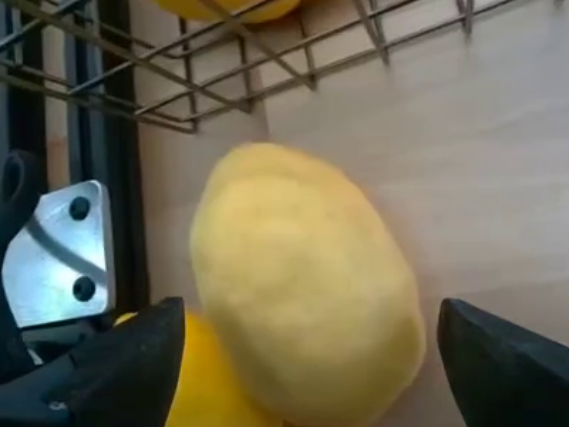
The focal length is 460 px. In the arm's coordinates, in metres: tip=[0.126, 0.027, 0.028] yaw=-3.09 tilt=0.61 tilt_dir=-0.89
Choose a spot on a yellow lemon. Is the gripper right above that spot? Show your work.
Yellow lemon: pixel (309, 305)
Going straight down, the gripper lands at: (303, 317)
Error right in the picture ≈ 0.001 m
Error up in the picture ≈ 0.003 m
Picture right, in the arm's axes = (cos(yaw), sin(yaw)) = (cos(-3.09), sin(-3.09)) = (-0.999, -0.052)
Picture up, in the arm's axes = (-sin(yaw), cos(yaw)) = (0.052, -0.999)
Move = error right × picture right + error up × picture up = 0.001 × (-0.999, -0.052) + 0.003 × (0.052, -0.999) = (-0.001, -0.003) m
Target = tip + move = (0.126, 0.027) + (-0.001, -0.003) = (0.125, 0.024) m
Length of the move = √((-0.001)² + (-0.003)²) = 0.003 m
Lined up (within 0.02 m)? 0.003 < 0.02, so yes
